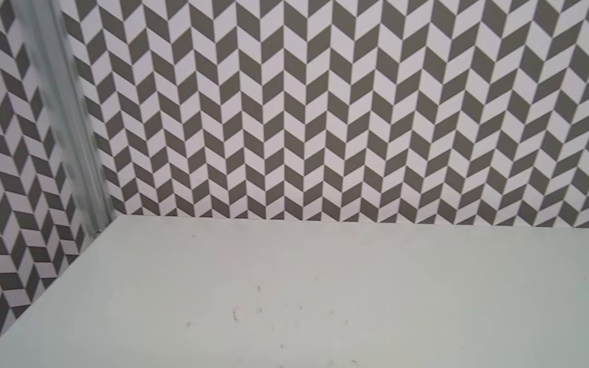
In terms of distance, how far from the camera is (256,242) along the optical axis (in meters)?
0.42

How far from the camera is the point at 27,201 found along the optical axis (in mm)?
395

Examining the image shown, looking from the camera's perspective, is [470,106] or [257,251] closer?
[257,251]

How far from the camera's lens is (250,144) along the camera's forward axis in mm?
488

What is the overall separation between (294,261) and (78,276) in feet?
0.76

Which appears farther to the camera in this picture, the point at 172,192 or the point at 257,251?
the point at 172,192

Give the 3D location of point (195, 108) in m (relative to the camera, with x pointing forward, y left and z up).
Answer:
(0.473, 0.128, 0.087)

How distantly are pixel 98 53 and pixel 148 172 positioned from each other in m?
0.15

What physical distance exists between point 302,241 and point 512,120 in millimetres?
277

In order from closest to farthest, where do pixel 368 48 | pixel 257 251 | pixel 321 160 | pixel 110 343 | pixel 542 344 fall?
pixel 110 343 → pixel 542 344 → pixel 257 251 → pixel 368 48 → pixel 321 160

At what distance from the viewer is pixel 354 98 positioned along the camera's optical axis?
467 mm

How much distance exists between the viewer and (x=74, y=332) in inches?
11.03

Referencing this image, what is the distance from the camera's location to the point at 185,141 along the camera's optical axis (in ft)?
1.60

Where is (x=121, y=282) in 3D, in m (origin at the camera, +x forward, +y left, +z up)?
(0.343, 0.177, -0.095)

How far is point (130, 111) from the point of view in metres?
0.48

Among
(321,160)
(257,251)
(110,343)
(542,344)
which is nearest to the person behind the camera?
(110,343)

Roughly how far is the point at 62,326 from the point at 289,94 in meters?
0.34

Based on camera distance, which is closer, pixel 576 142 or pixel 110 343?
pixel 110 343

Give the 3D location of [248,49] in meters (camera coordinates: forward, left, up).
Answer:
(0.450, 0.056, 0.143)

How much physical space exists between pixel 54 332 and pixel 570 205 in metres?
0.61

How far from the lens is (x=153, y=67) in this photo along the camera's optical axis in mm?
457

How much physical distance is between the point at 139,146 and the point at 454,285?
1.364 ft

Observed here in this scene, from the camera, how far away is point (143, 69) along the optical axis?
1.501 feet
